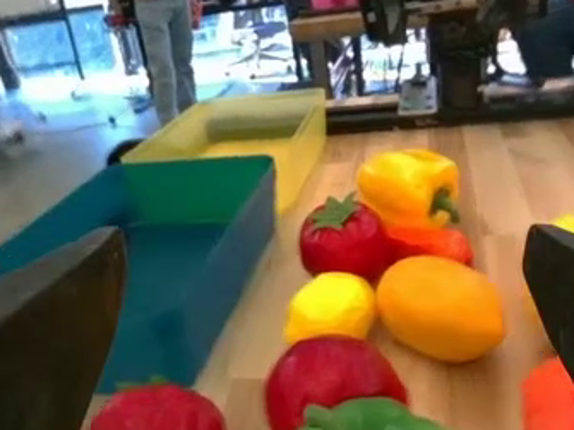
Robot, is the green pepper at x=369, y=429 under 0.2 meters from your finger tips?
yes
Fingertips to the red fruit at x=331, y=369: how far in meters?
0.169 meters
